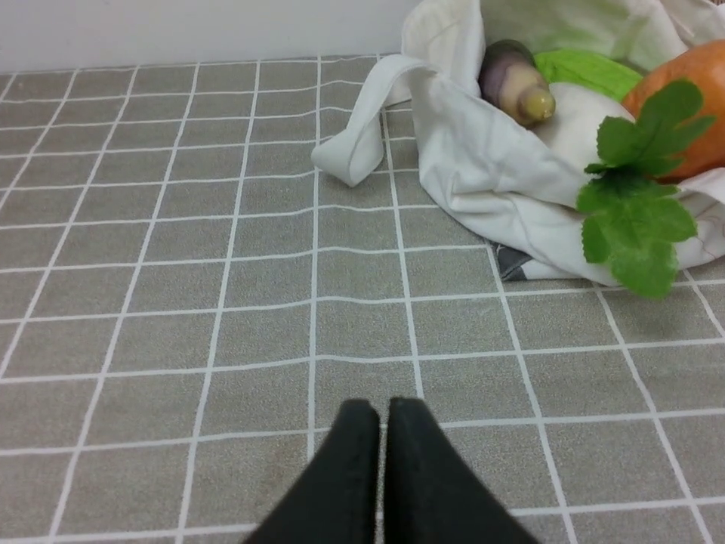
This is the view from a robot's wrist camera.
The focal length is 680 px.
the spot at pixel (453, 153) depth from viewpoint (millimeters) = 381
larger camera distance the spot at pixel (596, 393) or the spot at pixel (310, 510) = spot at pixel (596, 393)
the spot at pixel (137, 143) z-depth (millimeters) = 462
foreground pick, the spot at pixel (449, 258) vs the spot at pixel (121, 428) = spot at pixel (121, 428)
lens-to-spot at pixel (328, 197) distance (millimeters) = 409
